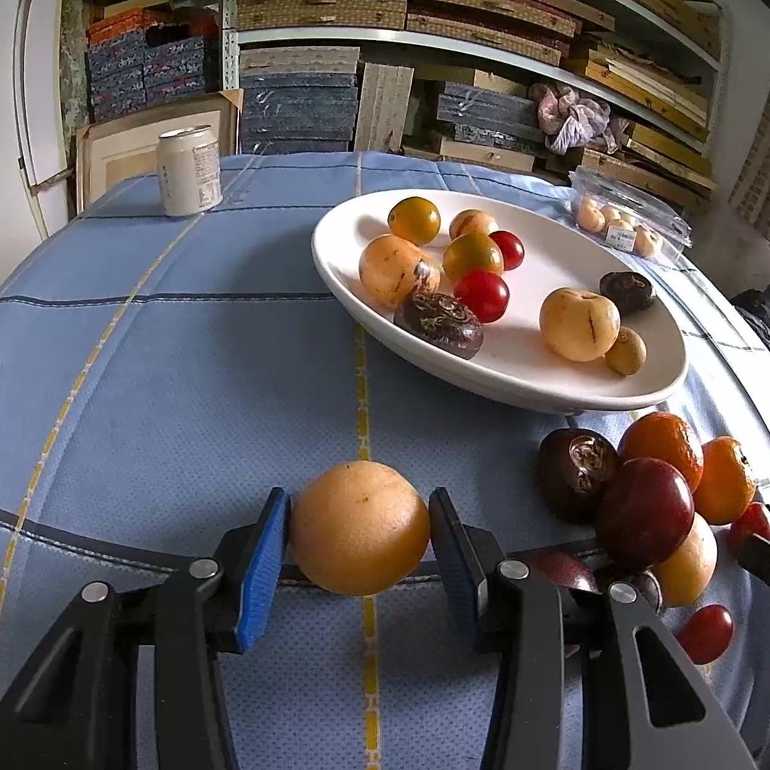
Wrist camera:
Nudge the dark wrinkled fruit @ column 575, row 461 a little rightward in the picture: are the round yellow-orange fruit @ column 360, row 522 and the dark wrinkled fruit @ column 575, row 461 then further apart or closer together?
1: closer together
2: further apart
2
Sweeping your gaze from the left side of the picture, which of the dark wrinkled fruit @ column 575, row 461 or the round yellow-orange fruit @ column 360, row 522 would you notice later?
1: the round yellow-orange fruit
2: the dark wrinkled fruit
2
